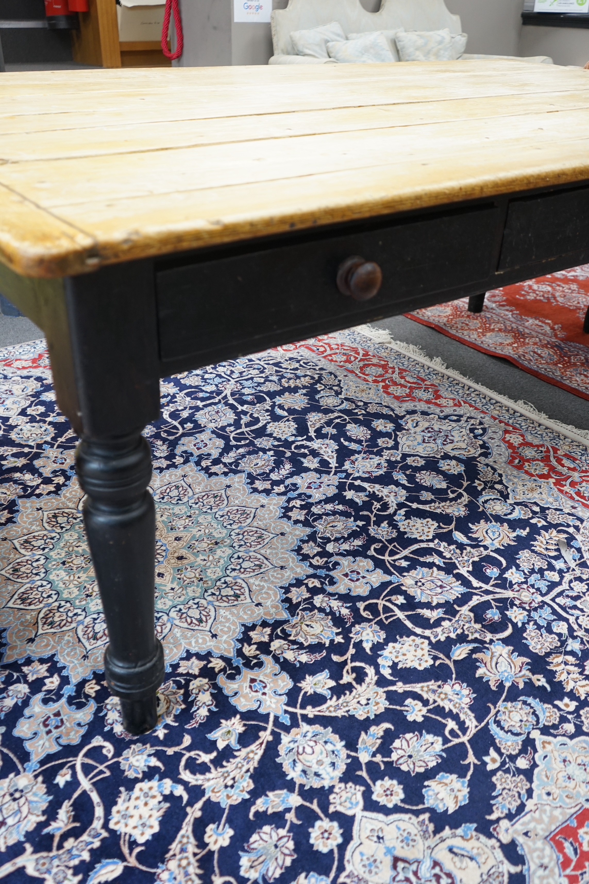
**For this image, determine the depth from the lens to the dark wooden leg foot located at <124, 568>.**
1.44 m

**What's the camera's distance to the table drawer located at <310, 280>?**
1.41 m

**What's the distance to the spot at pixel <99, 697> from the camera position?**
1.70 m

